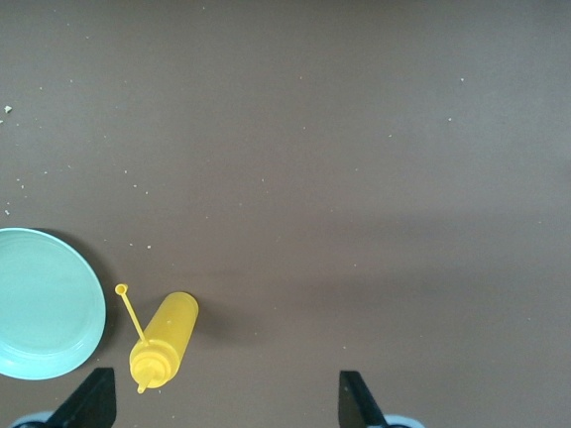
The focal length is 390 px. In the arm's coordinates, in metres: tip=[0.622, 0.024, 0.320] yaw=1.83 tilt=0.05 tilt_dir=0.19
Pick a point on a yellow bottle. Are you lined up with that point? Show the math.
Yellow bottle: at (158, 352)
Where the gripper would land: (246, 243)
Error right in the picture ≈ -0.079 m
Error up in the picture ≈ -0.074 m
Picture right, in the arm's axes = (cos(yaw), sin(yaw)) = (cos(1.83), sin(1.83)) = (-0.256, 0.967)
Picture up, in the arm's axes = (-sin(yaw), cos(yaw)) = (-0.967, -0.256)
Move = error right * picture right + error up * picture up = -0.079 * (-0.256, 0.967) + (-0.074) * (-0.967, -0.256) = (0.092, -0.057) m
Target = tip + move = (0.622, 0.024) + (0.092, -0.057) = (0.714, -0.033) m
Length of the move = sqrt(0.092^2 + (-0.057)^2) = 0.108 m
Lined up (within 0.02 m)? 0.108 >= 0.02, so no
